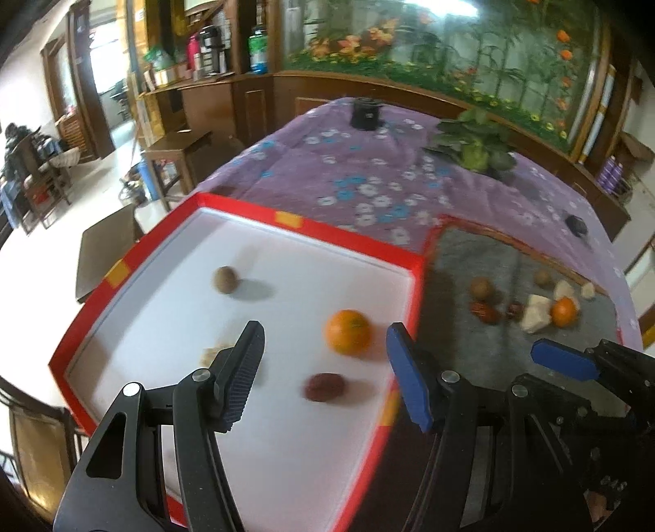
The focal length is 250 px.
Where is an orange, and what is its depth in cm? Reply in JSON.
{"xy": [348, 332], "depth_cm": 16.3}
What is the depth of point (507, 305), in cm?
20.8
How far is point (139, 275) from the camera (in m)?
0.208
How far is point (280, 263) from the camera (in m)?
0.232
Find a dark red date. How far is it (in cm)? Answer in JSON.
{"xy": [324, 387], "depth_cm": 14.7}
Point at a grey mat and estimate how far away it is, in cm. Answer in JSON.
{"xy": [463, 254], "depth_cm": 24.9}
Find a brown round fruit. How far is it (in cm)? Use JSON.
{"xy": [225, 279], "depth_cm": 19.3}
